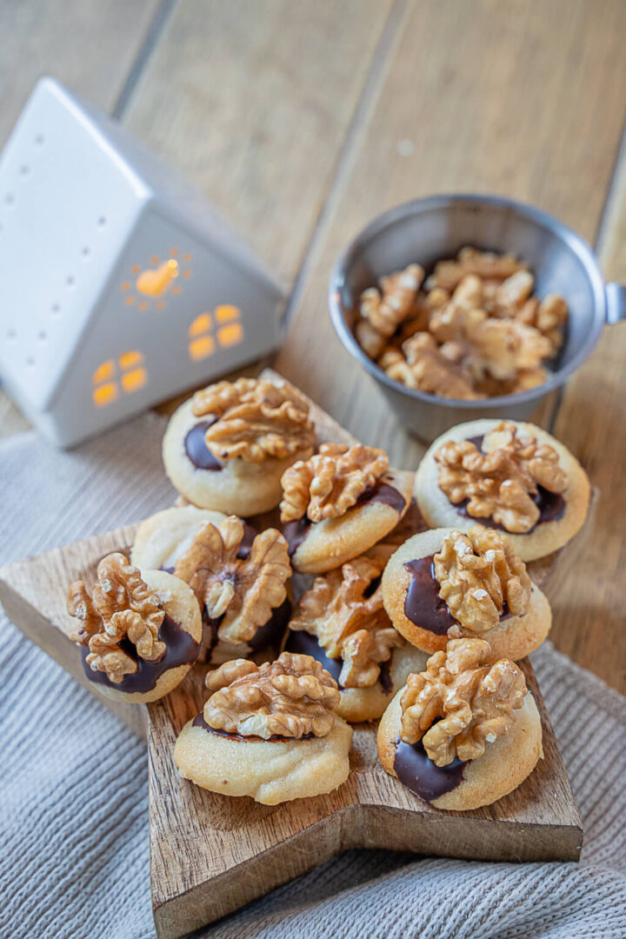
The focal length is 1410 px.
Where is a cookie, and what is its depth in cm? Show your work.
Location: (462, 730)
Edges: (415, 793), (512, 663)
Size in the image = sqrt((512 - 415)^2 + (793 - 663)^2) = 162 px
True size ≈ 3.8 cm
Depth = focal length * true size / size in the image = 1410 * 3.8 / 162 = 33.1 cm
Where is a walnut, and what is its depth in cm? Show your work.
Location: (272, 697)
Edges: (209, 699), (339, 697)
Size in the image = sqrt((339 - 209)^2 + (699 - 697)^2) = 130 px
True size ≈ 3.1 cm
Depth = focal length * true size / size in the image = 1410 * 3.1 / 130 = 33.6 cm
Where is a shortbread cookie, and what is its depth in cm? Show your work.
Location: (268, 731)
Edges: (174, 750), (344, 722)
Size in the image = sqrt((344 - 174)^2 + (750 - 722)^2) = 172 px
True size ≈ 4.1 cm
Depth = focal length * true size / size in the image = 1410 * 4.1 / 172 = 33.6 cm
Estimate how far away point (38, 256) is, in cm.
44.5
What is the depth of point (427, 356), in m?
0.447
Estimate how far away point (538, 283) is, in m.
0.477
